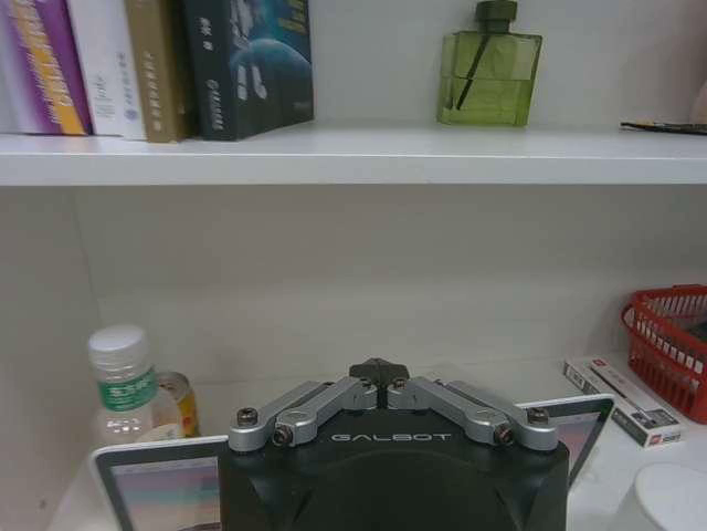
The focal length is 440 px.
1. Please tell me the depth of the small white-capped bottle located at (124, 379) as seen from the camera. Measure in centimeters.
The camera is 32.4cm from the small white-capped bottle located at (124, 379).
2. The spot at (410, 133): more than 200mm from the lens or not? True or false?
true
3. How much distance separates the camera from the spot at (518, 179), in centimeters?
Roughly 27.9cm from the viewpoint.
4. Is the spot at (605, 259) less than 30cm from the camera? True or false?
false
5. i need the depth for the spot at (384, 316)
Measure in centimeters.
Estimated at 58.9cm.
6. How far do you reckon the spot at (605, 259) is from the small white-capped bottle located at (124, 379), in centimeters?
Looks like 60.9cm.
